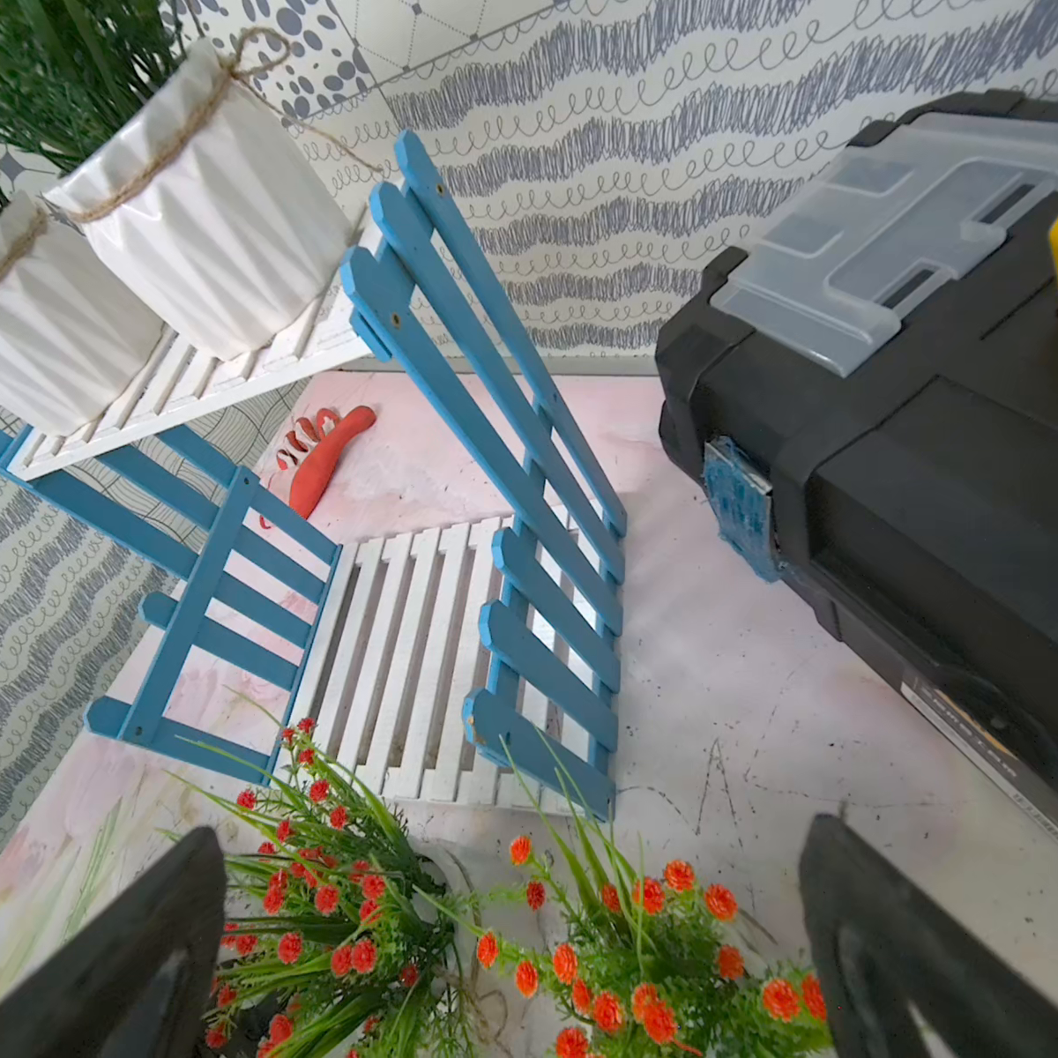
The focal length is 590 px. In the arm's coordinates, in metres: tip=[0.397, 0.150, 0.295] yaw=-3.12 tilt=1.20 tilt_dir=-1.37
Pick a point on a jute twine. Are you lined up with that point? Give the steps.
Jute twine: pixel (233, 71)
Going straight down, the gripper lands at: (704, 960)
Gap right in the picture ≈ -0.080 m
Gap up in the picture ≈ 0.243 m
Picture right, in the arm's axes = (cos(yaw), sin(yaw)) = (cos(-3.12), sin(-3.12)) = (-1.000, -0.022)
Picture up, in the arm's axes = (-sin(yaw), cos(yaw)) = (0.022, -1.000)
Move = gap right * picture right + gap up * picture up = -0.080 * (-1.000, -0.022) + 0.243 * (0.022, -1.000) = (0.085, -0.241) m
Goal = tip + move = (0.397, 0.150) + (0.085, -0.241) = (0.482, -0.091) m
Length of the move = sqrt(0.085^2 + (-0.241)^2) = 0.256 m
Lined up (within 0.02 m)? 0.256 >= 0.02, so no
